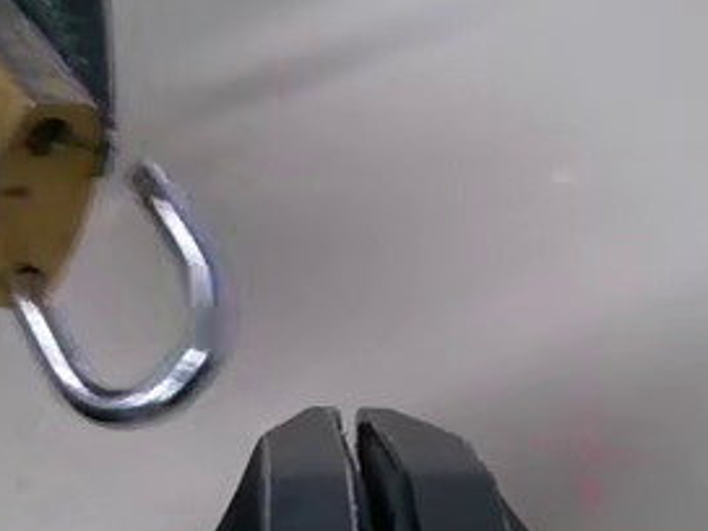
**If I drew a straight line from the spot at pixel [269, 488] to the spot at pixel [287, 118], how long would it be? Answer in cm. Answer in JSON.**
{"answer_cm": 21.6}

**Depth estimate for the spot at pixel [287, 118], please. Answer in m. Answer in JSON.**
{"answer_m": 0.285}

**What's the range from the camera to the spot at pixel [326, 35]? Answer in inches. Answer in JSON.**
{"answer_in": 12.4}

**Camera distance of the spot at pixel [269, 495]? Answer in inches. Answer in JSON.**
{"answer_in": 3.0}

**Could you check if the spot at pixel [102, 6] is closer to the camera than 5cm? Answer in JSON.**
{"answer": false}

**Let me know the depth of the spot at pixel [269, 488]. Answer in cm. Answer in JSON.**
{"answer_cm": 7.6}

